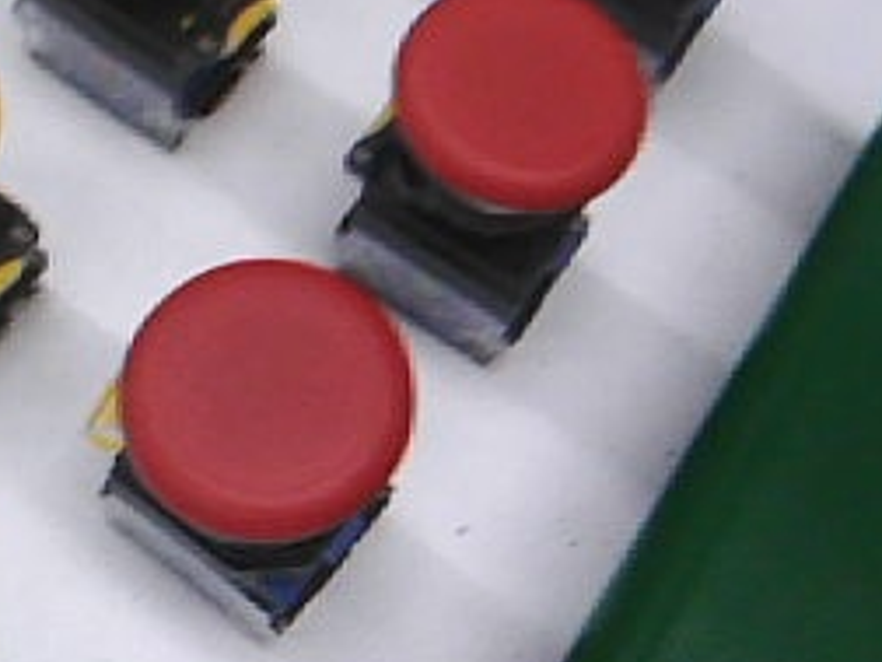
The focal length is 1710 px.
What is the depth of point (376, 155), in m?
0.274
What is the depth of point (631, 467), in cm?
30.4
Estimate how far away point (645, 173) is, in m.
0.329
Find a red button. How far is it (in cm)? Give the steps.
Position in the image: (267, 380)
Edge pixels: (120, 401), (411, 401)
Apparent size = 411 − 120 = 291 px
Actual size ≈ 3.7 cm
Depth = focal length × actual size / apparent size = 1710 × 3.7 / 291 = 21.7 cm
